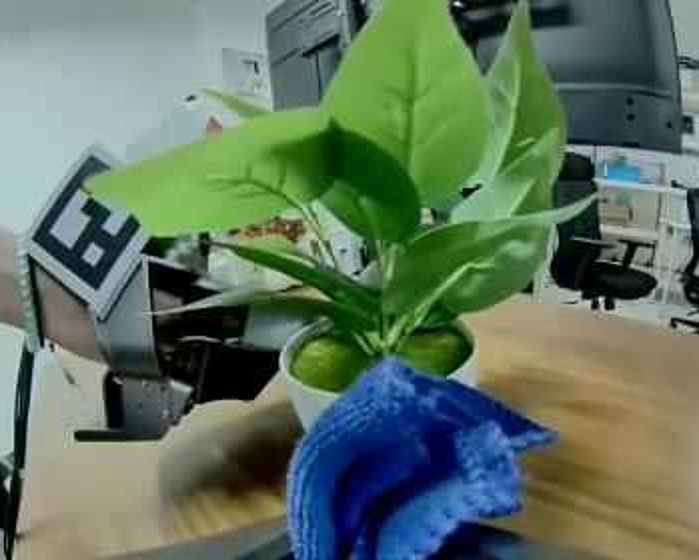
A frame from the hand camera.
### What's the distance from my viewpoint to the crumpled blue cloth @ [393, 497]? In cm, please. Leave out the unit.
6.9

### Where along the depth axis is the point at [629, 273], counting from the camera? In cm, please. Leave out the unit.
132.2

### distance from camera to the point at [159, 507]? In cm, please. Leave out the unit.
14.2

